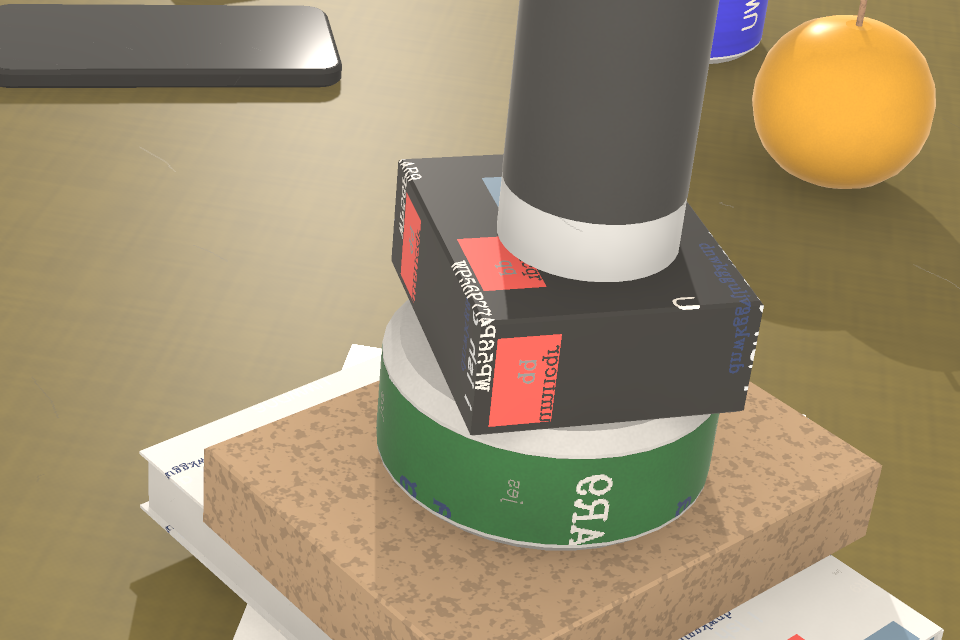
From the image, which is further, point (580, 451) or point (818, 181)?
point (818, 181)

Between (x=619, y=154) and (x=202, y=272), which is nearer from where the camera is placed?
(x=619, y=154)

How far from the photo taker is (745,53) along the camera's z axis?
33.38 inches

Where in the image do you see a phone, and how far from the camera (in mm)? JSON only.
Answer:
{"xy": [166, 46], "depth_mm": 791}

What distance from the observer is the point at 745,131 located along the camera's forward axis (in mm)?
788

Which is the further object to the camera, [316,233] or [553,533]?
[316,233]

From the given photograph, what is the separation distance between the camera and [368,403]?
0.502 metres

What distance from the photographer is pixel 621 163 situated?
419 mm

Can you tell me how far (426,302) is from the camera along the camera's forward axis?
0.462 meters

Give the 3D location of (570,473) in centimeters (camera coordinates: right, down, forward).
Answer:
(2.1, 3.5, 43.9)

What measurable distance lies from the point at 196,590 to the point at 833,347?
0.247 metres

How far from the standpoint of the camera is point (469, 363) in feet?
1.404

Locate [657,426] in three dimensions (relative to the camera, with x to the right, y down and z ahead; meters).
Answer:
(0.041, 0.025, 0.444)

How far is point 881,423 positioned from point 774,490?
0.456ft

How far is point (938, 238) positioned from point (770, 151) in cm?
7.2

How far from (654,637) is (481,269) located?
0.330 ft

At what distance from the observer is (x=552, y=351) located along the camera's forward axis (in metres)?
0.425

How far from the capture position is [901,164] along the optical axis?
0.729 meters
